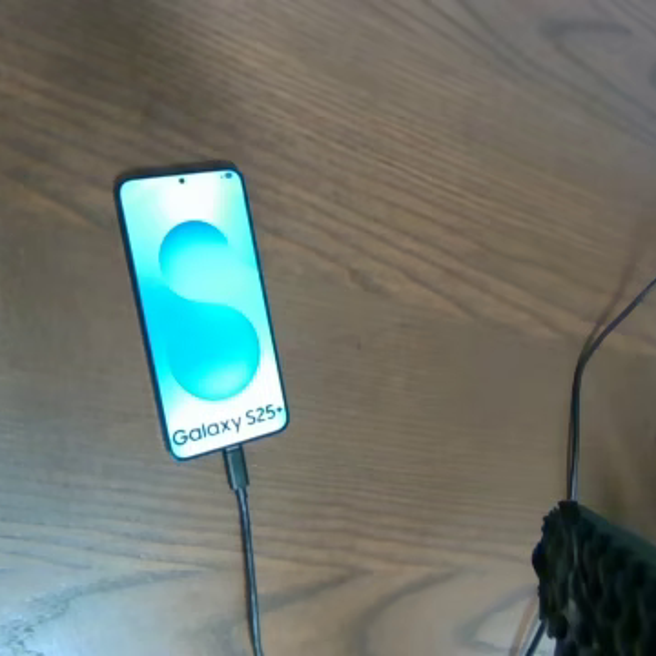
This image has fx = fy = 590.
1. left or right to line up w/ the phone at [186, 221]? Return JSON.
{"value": "left"}
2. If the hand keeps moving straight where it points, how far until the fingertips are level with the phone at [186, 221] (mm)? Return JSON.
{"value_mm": 250}
